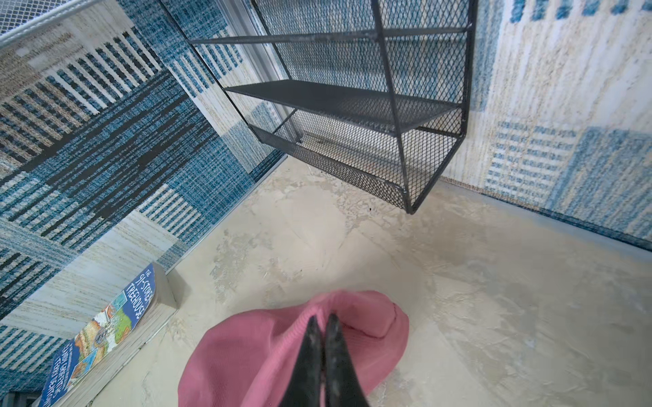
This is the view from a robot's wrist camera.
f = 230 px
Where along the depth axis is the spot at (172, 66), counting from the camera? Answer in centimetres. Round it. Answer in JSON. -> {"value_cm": 41}
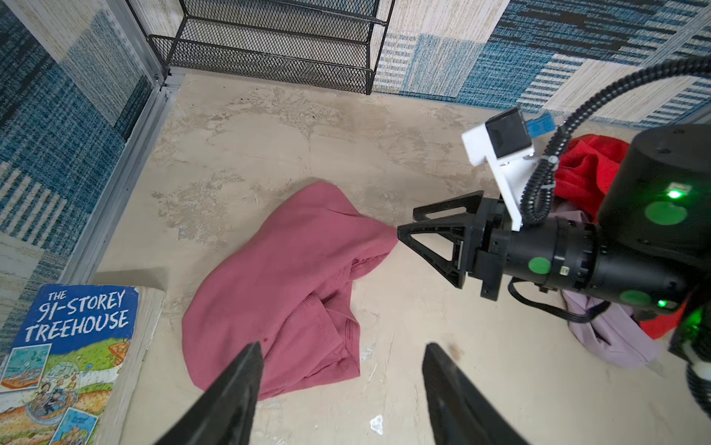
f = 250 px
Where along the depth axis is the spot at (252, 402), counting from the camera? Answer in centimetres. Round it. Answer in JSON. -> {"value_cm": 9}
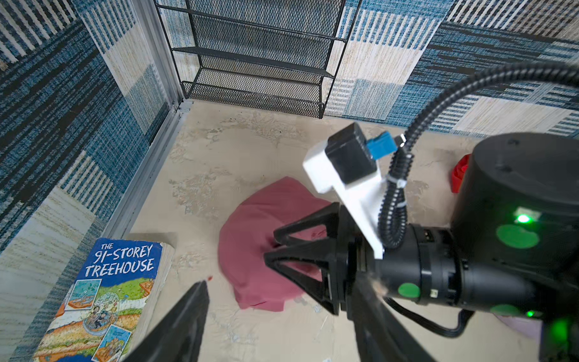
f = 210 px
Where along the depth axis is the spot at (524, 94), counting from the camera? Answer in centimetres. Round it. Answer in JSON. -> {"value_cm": 58}
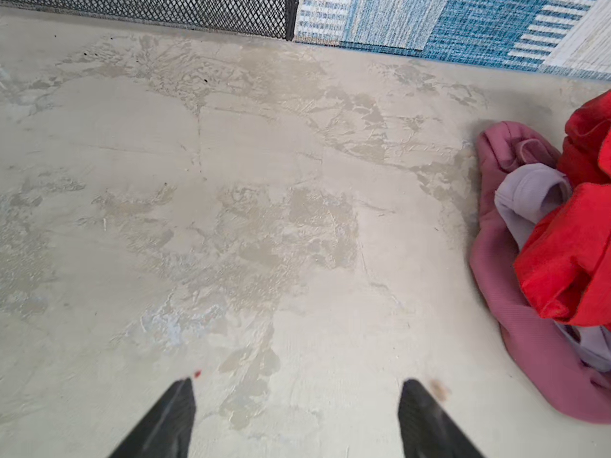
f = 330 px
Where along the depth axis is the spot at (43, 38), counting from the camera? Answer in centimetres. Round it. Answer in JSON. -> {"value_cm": 37}
